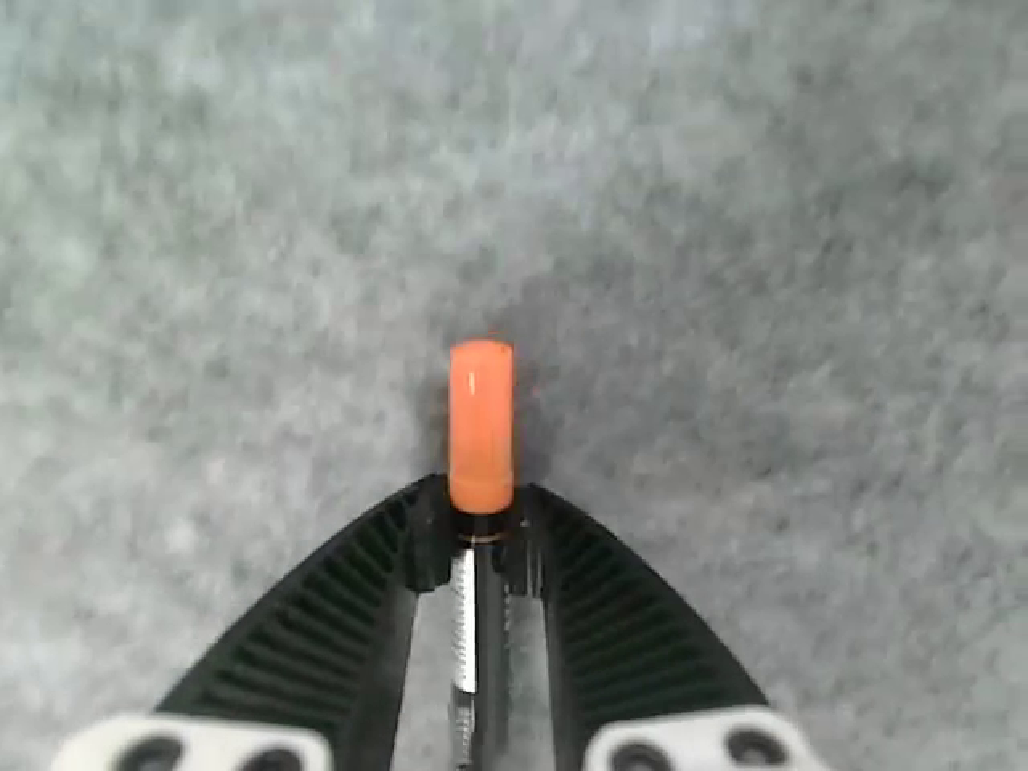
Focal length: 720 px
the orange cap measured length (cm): 2.7
